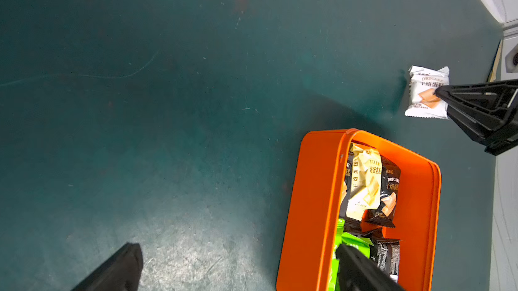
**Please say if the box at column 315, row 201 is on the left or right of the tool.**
right

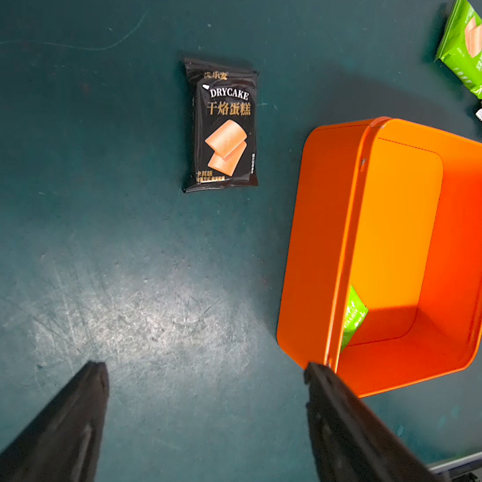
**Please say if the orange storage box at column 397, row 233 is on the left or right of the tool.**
right

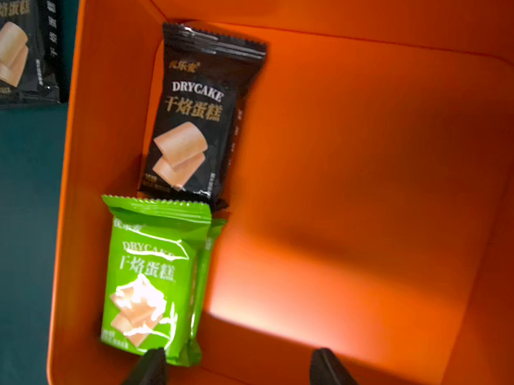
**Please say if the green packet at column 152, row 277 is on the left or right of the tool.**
left

